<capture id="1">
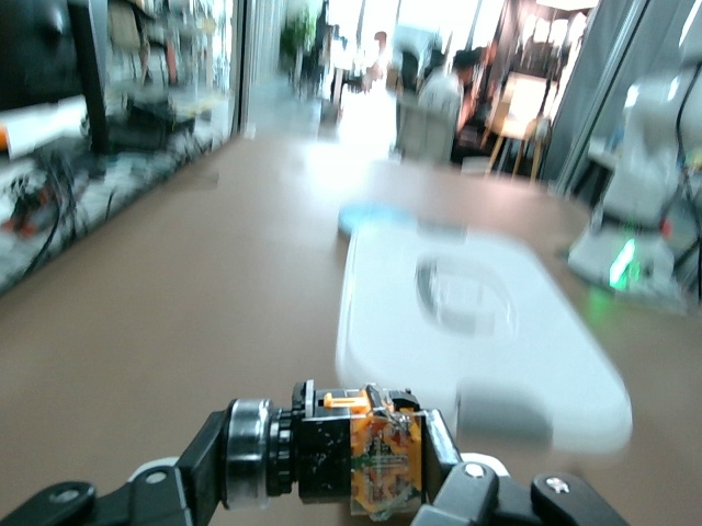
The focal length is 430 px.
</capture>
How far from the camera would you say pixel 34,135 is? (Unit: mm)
Approximately 1012 mm

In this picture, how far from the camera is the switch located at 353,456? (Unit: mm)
Approximately 134 mm

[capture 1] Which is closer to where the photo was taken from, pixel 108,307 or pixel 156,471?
Pixel 156,471

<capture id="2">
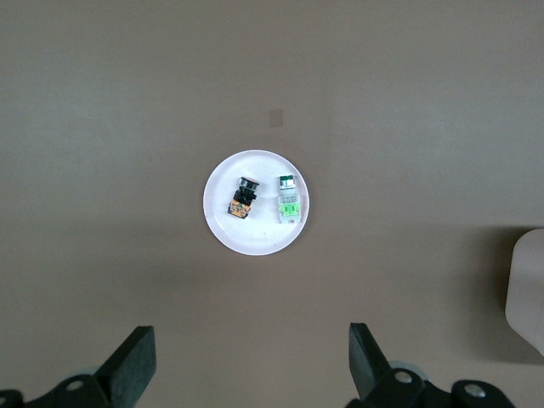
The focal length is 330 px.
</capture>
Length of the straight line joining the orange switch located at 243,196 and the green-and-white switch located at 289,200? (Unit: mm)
Approximately 78 mm

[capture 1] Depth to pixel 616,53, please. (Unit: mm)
Approximately 1386 mm

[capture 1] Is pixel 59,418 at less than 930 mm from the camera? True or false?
True

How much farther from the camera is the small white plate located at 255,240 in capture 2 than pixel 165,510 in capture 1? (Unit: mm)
506 mm

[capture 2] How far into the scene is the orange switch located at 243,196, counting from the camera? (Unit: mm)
Approximately 562 mm

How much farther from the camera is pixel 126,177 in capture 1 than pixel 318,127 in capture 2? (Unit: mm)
365 mm

